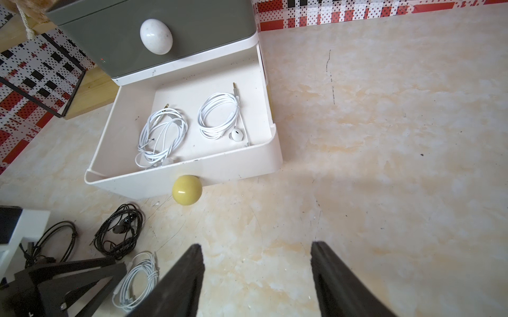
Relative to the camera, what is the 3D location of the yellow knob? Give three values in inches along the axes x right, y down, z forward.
(-2.6, 1.2, 6.8)
